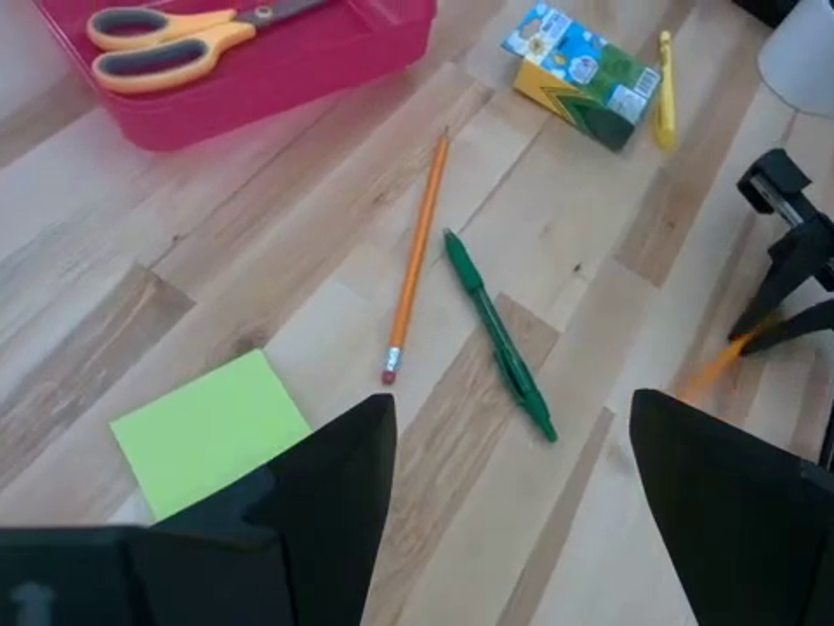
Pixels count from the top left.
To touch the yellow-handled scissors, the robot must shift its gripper 7.9 in left, 3.8 in up and 11.6 in forward.
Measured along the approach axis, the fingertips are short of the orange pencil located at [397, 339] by 8.0 in.
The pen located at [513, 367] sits 8.8 in from the gripper's fingertips.
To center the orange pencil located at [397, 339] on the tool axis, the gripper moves 1.8 in left and 2.6 in down.
